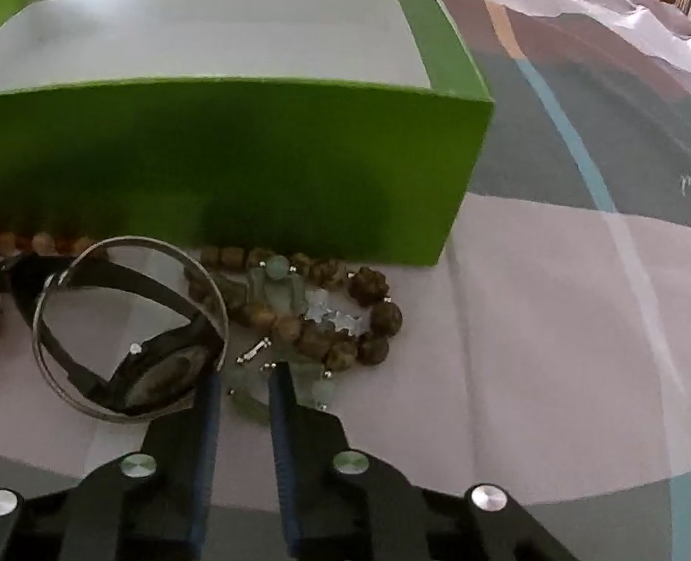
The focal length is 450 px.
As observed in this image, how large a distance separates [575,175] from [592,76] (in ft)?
0.464

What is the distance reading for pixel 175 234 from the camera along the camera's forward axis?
0.508 ft

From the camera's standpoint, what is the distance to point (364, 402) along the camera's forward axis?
13.9 cm

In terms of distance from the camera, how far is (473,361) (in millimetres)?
151

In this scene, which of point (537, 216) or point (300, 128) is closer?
point (300, 128)

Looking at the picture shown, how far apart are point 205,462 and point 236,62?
0.767 feet

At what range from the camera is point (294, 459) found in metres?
0.082

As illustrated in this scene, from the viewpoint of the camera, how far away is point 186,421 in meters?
0.087

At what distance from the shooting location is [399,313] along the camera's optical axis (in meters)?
0.151

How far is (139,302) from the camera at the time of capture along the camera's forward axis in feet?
0.486

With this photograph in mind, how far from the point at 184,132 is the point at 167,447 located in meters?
0.085

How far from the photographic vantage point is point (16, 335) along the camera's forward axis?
132 mm

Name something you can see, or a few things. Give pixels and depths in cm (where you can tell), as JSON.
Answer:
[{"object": "green box", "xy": [177, 167], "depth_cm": 12.8}, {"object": "black watch", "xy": [161, 366], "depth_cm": 11.2}, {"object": "wooden bead bracelet", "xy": [324, 330]}, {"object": "silver bangle", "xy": [73, 374]}]

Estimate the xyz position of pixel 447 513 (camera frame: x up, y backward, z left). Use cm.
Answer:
(-4.1, -7.3, -2.0)

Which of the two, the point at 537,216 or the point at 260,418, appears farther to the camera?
the point at 537,216

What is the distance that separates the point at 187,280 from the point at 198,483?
9.3 cm

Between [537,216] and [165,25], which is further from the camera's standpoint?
[165,25]

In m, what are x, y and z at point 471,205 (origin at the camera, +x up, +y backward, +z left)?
(0.032, -0.195, -0.057)
